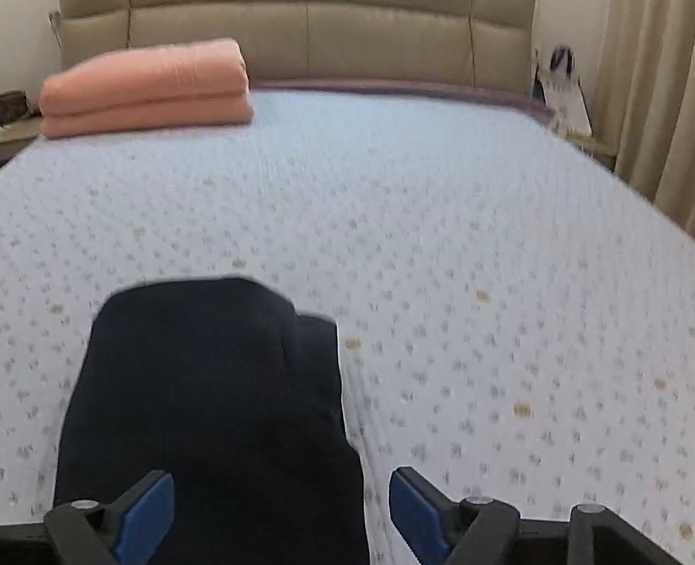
Query: depth from camera for the bed cover at (x=486, y=287)
Tell me briefly.
Result: About 28.8 in from the camera.
Query: Checking: how far is the point at (x=257, y=400) from my camera right now? Tell me briefly.
Result: It's about 15.1 in away.
Query: depth from camera for the point at (x=422, y=172)
Tell me briefly.
Result: It's 43.8 in away.
Query: Which one is deeper in the image, the point at (x=668, y=55) or the point at (x=381, y=305)? Tell me briefly.
Result: The point at (x=668, y=55) is more distant.
Query: What's the camera depth reading for the point at (x=594, y=53)? Tell me briefly.
Result: 82.8 in.
Query: I'm trying to figure out if the point at (x=514, y=168) or the point at (x=352, y=235) is closer to the camera. Which? Tell me briefly.
Result: That's the point at (x=352, y=235).
